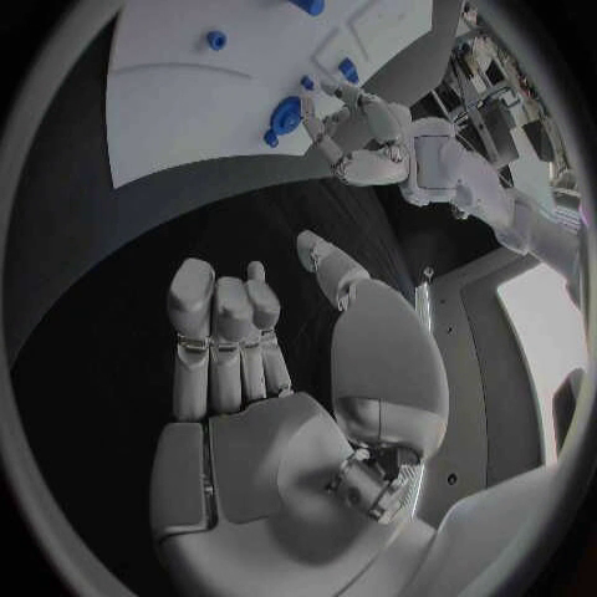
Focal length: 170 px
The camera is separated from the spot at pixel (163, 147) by 12 centimeters.
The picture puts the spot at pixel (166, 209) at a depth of 20 centimeters.
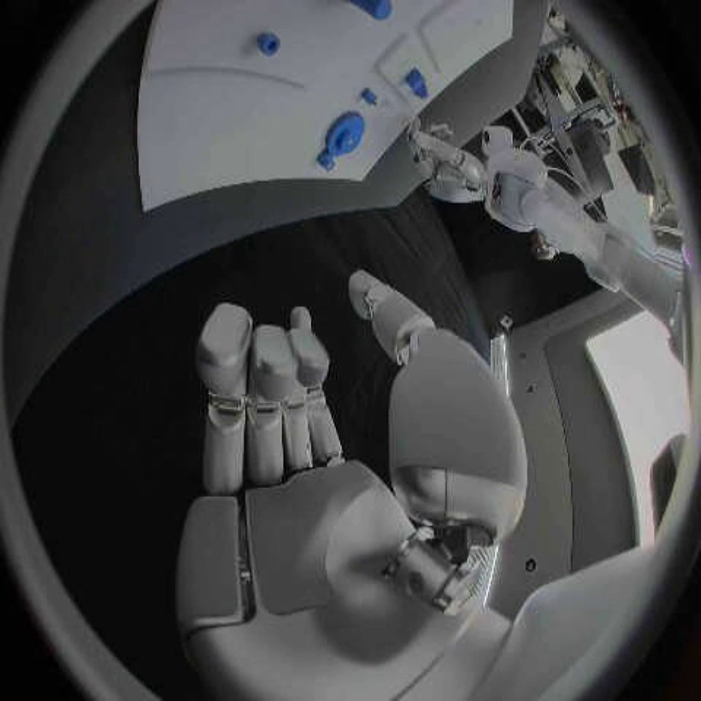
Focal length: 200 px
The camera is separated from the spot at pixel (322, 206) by 38 centimeters.
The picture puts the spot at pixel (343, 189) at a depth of 37 centimeters.
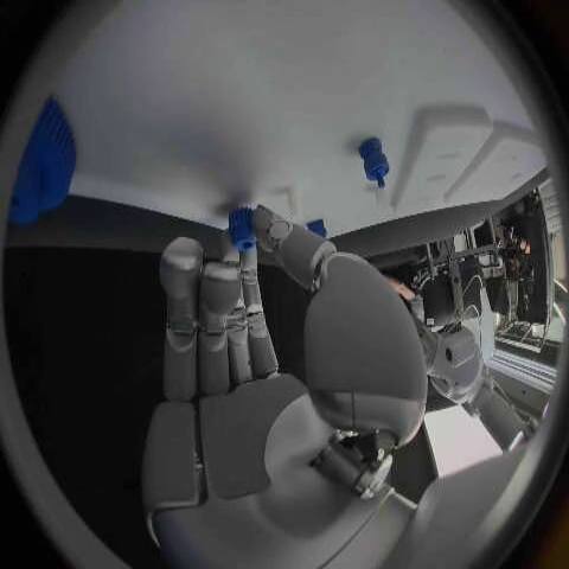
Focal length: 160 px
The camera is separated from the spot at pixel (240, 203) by 11 centimeters.
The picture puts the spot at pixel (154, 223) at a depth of 11 centimeters.
